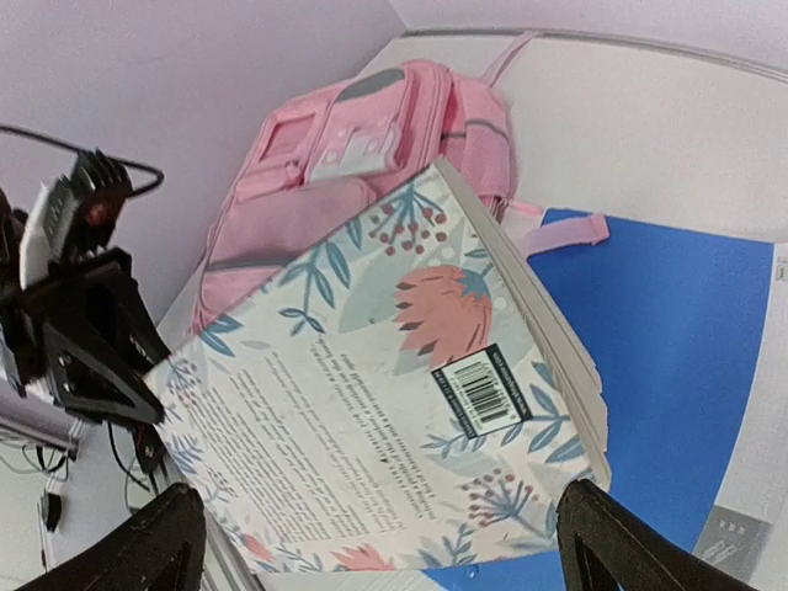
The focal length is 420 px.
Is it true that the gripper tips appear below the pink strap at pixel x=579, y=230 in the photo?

Yes

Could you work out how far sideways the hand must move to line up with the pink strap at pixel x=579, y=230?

Right 6.3 in

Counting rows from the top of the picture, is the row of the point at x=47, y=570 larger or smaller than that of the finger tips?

Larger

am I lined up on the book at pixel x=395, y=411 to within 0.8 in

Yes

